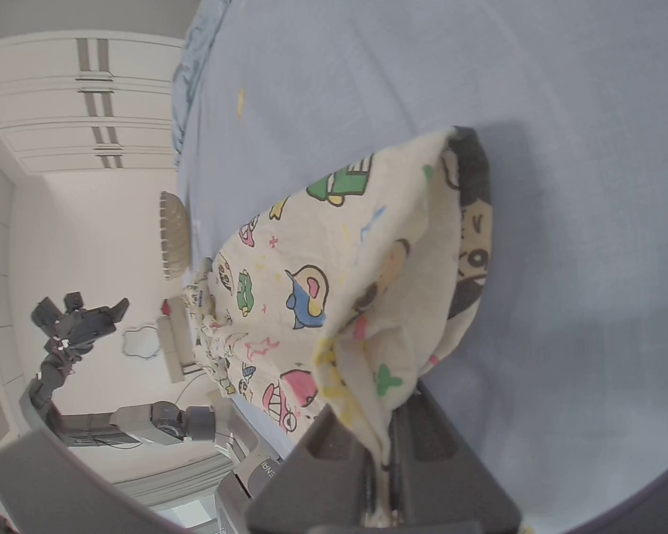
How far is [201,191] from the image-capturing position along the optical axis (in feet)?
1.478

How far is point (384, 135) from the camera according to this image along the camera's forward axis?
0.087 meters

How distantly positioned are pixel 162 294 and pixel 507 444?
151.88 inches

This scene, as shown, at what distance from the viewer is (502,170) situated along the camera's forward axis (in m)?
0.055

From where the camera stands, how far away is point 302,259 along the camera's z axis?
0.123 meters

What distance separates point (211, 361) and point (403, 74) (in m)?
0.419

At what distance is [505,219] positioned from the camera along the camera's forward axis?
0.189 ft

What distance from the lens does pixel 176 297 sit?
2.975 m

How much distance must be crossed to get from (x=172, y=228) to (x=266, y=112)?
0.564 meters

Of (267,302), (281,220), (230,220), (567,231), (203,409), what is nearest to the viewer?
(567,231)

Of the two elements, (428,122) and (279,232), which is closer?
(428,122)

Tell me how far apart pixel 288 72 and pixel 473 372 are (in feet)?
0.679

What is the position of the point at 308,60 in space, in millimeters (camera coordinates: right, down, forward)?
(-21, -129, 125)

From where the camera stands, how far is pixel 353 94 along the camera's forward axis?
97mm

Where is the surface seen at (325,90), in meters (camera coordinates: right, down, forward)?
(-0.007, -0.095, 0.114)

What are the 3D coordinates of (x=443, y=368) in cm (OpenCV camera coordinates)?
(3.9, 3.8, 8.1)

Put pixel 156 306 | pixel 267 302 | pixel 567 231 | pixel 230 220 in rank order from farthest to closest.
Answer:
pixel 156 306
pixel 230 220
pixel 267 302
pixel 567 231

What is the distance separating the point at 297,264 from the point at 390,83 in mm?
95

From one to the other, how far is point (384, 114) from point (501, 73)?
0.048m

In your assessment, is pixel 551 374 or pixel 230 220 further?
pixel 230 220

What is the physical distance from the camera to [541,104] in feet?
0.136

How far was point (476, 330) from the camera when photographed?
0.228 ft
